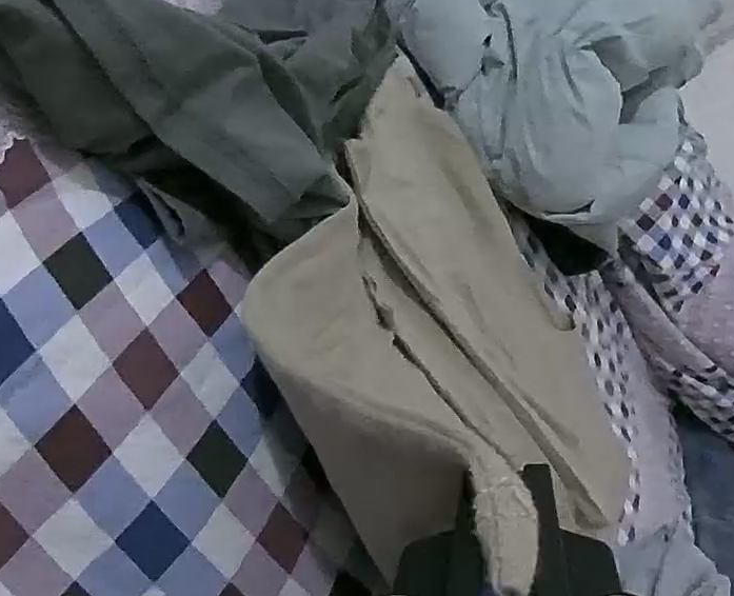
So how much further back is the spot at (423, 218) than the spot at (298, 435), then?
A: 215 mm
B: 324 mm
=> A
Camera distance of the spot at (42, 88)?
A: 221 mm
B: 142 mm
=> A
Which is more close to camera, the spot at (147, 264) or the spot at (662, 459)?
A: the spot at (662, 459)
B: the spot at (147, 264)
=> B
